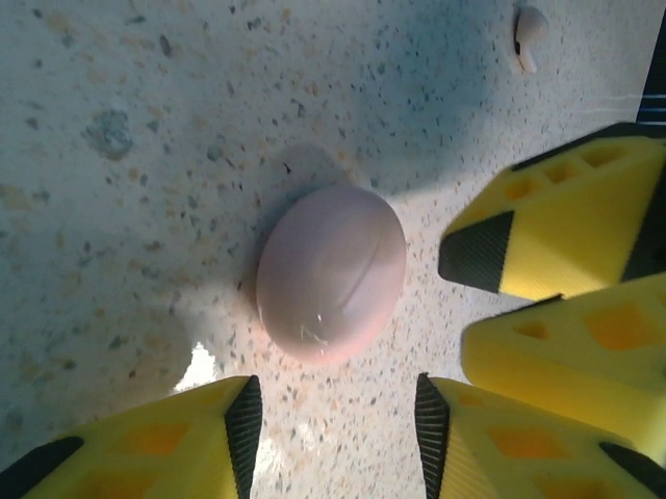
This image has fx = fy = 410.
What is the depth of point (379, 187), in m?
0.137
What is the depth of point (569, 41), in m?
0.254
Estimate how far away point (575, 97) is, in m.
0.293
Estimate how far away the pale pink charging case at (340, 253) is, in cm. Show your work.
Physical span ≈ 4.5 cm
Edges: (290, 354), (371, 192)
Apparent span = √((371 − 290)² + (354 − 192)²) = 181 px
Depth = focal length × physical span / apparent span = 410 × 4.5 / 181 = 10.2 cm
